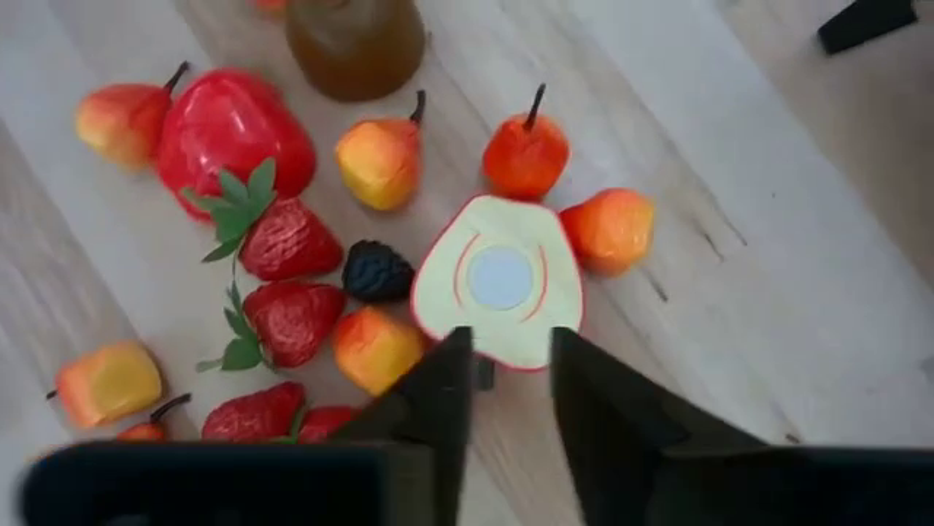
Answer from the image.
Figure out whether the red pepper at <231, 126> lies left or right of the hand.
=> left
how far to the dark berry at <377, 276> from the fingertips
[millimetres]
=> 74
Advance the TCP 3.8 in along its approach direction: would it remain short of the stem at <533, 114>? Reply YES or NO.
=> NO.
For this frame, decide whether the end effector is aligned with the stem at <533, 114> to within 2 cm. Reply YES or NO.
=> NO.
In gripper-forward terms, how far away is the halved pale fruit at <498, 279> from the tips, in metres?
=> 0.05
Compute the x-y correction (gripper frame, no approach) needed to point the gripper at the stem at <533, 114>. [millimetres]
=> right 9; up 48
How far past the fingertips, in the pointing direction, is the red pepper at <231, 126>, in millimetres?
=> 80
